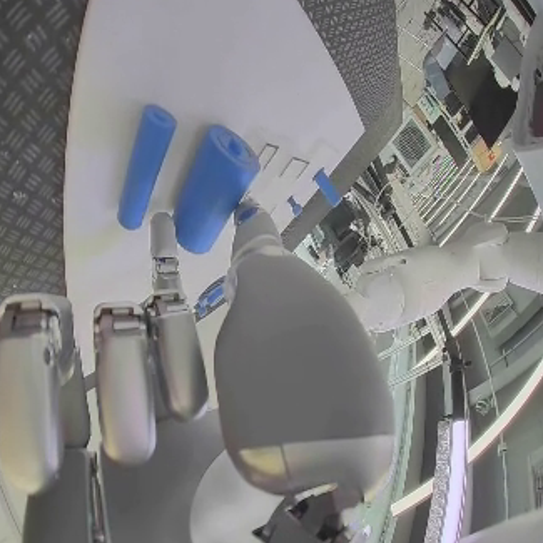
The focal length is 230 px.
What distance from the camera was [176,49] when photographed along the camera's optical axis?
0.066 metres

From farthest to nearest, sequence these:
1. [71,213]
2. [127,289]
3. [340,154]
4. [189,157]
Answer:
[340,154], [127,289], [189,157], [71,213]

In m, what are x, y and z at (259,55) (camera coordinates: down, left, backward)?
(-0.089, 0.001, -0.097)

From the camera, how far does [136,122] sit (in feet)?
0.247

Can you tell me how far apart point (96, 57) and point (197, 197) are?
7.6 cm

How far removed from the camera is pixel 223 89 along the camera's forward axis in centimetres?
9.8

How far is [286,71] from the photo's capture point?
11.9 cm

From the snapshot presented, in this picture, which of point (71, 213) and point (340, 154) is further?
point (340, 154)

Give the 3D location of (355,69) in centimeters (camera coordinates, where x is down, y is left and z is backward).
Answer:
(-14.7, -8.6, -17.6)

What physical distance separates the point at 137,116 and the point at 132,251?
8.7 cm

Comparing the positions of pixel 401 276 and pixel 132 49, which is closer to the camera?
pixel 132 49

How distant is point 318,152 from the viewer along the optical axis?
25.4cm

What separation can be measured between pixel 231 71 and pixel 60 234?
0.363ft

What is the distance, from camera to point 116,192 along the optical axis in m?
0.091

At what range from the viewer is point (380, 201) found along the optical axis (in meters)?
0.783

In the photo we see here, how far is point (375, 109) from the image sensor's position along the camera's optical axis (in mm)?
301

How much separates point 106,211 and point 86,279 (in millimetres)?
53

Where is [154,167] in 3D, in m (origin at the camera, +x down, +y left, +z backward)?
(-0.035, 0.047, -0.081)

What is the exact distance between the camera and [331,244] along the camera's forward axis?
1769 millimetres

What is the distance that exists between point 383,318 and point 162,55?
0.418 m

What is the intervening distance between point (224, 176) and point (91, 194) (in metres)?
0.067

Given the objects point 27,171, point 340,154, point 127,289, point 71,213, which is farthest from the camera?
point 340,154

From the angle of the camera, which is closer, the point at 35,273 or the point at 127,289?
the point at 35,273
